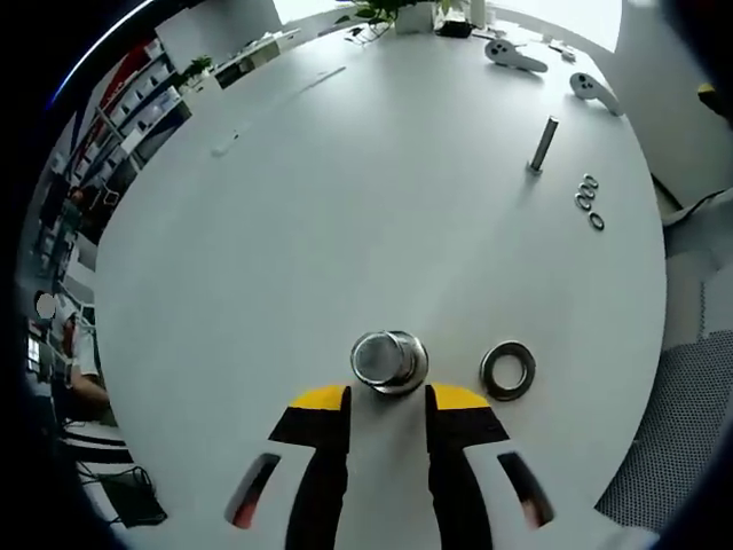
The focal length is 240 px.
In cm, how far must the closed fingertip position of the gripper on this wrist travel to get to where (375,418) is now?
3.1

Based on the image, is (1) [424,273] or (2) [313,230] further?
(2) [313,230]

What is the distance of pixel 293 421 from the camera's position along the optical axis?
7.3 cm

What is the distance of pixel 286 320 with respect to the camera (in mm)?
156

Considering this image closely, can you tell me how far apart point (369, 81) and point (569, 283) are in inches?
14.92

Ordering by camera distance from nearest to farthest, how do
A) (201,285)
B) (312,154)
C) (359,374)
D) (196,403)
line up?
(359,374)
(196,403)
(201,285)
(312,154)

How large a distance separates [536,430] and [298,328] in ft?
0.555

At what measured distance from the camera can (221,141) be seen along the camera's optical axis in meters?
0.292

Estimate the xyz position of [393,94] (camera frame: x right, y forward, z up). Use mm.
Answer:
(10, 257, 247)

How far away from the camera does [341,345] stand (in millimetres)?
145

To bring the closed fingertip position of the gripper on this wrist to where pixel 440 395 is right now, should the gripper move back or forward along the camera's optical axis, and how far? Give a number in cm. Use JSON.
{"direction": "back", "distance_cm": 3.6}

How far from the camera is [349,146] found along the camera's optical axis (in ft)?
0.712

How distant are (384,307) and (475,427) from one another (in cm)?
9.6

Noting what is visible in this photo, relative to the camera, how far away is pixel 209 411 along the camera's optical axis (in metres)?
0.134

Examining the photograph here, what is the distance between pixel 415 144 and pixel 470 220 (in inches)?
3.92

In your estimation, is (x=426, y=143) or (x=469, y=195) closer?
(x=469, y=195)

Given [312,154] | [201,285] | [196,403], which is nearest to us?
[196,403]

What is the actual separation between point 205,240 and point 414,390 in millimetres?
242

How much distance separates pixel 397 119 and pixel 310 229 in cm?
16.2

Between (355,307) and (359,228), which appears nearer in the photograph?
(355,307)

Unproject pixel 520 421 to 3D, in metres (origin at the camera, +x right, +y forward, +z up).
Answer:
(0.081, 0.111, -0.085)

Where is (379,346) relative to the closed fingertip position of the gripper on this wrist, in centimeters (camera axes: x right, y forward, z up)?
(0.0, -4.8, 2.9)

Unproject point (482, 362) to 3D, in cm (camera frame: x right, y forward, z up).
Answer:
(5.7, 12.9, -4.9)

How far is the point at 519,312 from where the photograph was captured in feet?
0.449

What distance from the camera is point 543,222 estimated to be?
0.158 meters

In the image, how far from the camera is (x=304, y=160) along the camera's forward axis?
219 millimetres

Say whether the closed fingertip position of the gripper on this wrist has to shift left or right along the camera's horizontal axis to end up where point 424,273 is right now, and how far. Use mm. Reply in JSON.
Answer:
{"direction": "right", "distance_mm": 27}
